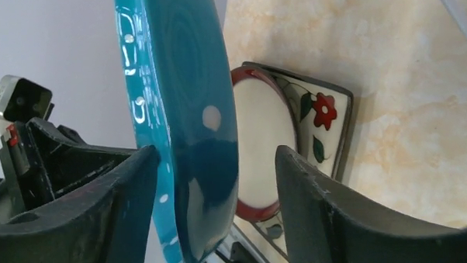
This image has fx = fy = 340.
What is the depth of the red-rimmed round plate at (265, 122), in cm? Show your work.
Real size ≈ 18.2 cm
Edge pixels: (263, 70), (268, 218)
Apparent size = √((268 − 263)² + (218 − 70)²) = 148 px
Depth = focal length × real size ÷ apparent size = 340 × 18.2 ÷ 148 = 41.8 cm
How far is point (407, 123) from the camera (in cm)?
28.6
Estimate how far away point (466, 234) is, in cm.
3.9
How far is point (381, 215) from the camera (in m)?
0.07
